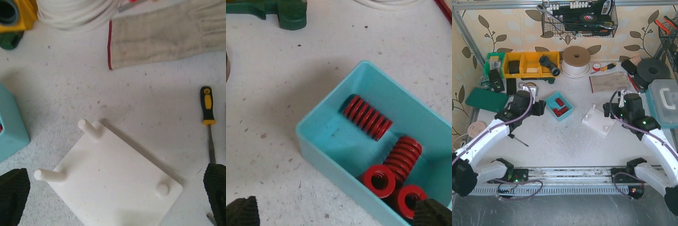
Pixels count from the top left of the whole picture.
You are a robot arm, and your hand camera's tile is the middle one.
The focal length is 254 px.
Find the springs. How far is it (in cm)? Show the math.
Pixel: (367, 117)
Edge pixels: (348, 102), (384, 132)
Size in the image = sqrt((384 - 348)^2 + (132 - 102)^2) = 47 px
Actual size: about 5.1 cm
Depth = focal length * actual size / size in the image = 254 * 5.1 / 47 = 27.6 cm
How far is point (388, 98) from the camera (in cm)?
26.8
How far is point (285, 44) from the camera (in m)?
0.331
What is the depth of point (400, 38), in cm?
37.3
